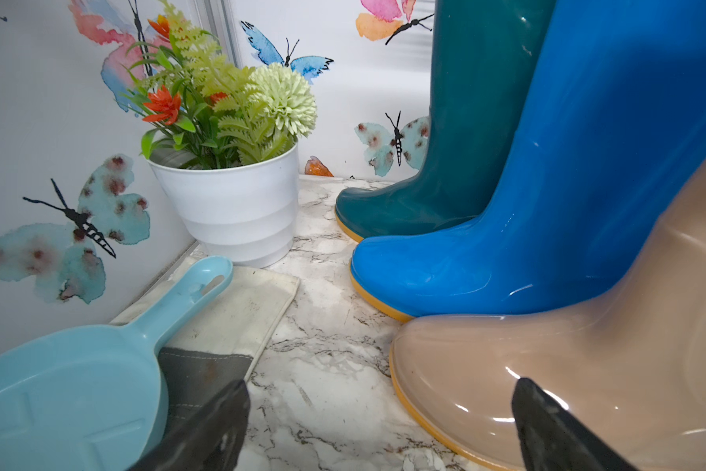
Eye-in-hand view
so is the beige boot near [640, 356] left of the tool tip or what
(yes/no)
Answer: no
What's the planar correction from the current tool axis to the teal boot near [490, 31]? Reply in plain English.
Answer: You'd go 3.3 inches right and 5.0 inches up.
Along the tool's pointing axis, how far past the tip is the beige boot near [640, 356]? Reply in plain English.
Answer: About 1.2 inches along the axis.
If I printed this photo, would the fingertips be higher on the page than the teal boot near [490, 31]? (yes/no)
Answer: No.
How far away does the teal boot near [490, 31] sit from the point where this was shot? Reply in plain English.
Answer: 7.6 inches.
